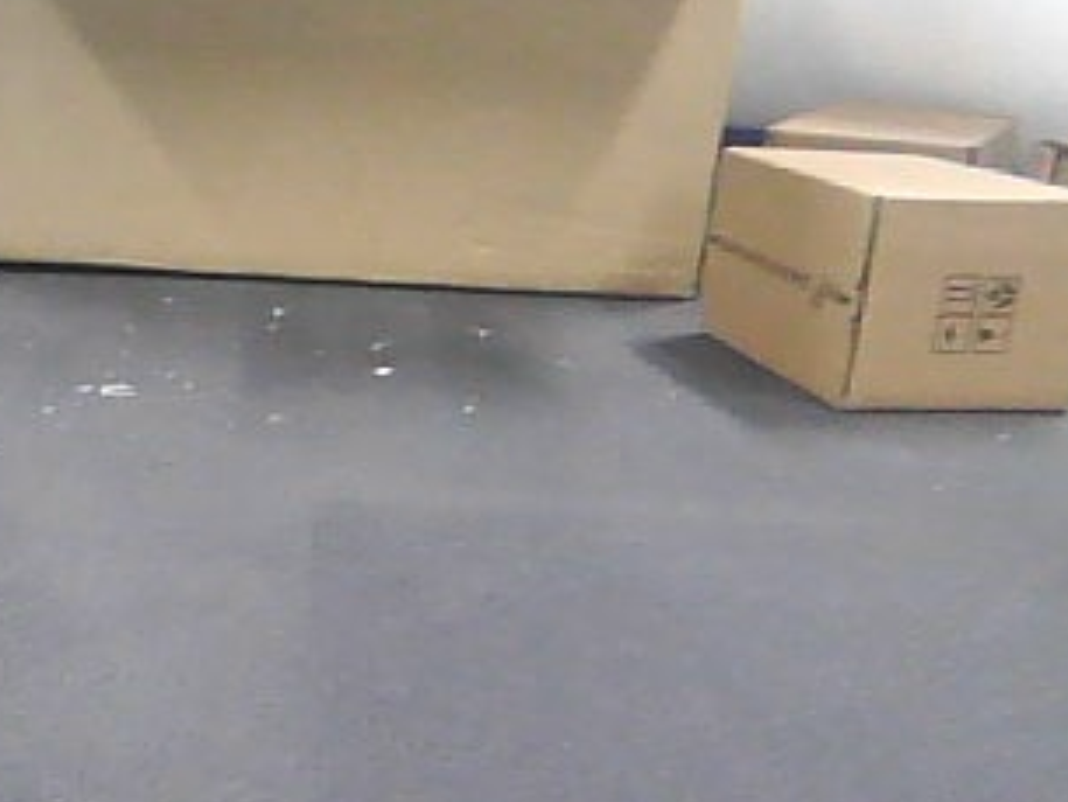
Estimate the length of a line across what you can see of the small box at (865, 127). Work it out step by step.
Real size ≈ 13.2 cm
Edge pixels: (783, 119), (1016, 144)
Size in pixels = √((1016 - 783)² + (144 - 119)²) = 234 px
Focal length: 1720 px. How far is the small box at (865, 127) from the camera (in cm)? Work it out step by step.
Distance = focal length × real size / size in pixels = 1720 × 13.2 / 234 = 97.0 cm
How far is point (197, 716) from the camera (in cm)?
46.2
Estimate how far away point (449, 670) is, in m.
0.50
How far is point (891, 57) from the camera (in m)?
1.08
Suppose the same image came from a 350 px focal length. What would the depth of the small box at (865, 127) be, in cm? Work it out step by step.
Distance = focal length × real size / size in pixels = 350 × 13.2 / 234 = 19.7 cm
